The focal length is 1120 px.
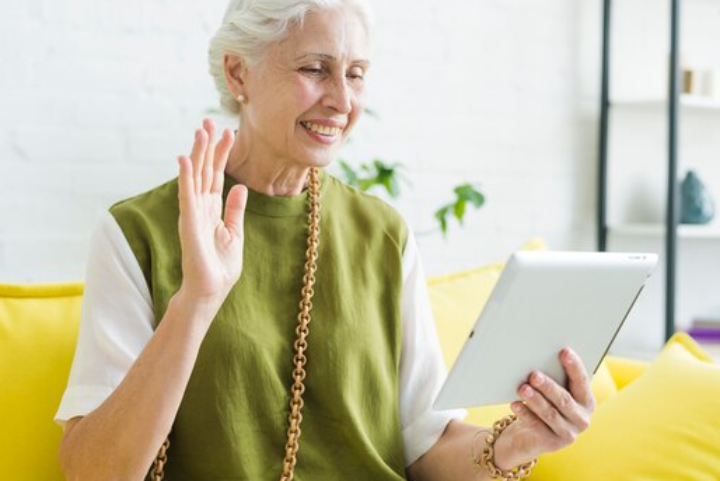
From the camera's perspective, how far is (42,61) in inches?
93.3

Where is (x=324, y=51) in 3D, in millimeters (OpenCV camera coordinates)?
(-51, -270, 1594)

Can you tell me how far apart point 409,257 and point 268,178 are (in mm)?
262

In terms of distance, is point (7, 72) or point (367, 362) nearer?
point (367, 362)

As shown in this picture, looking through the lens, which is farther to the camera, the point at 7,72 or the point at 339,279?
the point at 7,72

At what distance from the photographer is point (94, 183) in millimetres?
2467

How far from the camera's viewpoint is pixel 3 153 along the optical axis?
92.1 inches

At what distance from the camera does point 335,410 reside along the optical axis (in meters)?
1.60

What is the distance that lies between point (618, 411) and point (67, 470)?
0.97 m

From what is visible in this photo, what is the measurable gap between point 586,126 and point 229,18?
193cm

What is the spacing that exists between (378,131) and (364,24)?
1.25 meters

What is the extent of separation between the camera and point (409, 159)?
9.71 ft

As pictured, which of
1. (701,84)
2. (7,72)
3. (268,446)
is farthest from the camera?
(701,84)

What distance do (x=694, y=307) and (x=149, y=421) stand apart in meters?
2.66

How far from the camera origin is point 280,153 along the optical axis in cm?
161

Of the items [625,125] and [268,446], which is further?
[625,125]

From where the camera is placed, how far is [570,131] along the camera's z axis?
332cm

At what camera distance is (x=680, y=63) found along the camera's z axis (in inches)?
126

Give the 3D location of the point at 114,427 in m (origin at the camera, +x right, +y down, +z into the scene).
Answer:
(-0.30, 0.22, 1.36)

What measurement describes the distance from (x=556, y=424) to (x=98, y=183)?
138 cm

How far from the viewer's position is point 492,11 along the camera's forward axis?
3.11m

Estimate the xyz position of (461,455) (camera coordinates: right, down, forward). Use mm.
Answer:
(146, 309, 1614)

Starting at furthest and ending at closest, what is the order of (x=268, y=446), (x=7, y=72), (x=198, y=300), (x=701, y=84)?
(x=701, y=84)
(x=7, y=72)
(x=268, y=446)
(x=198, y=300)
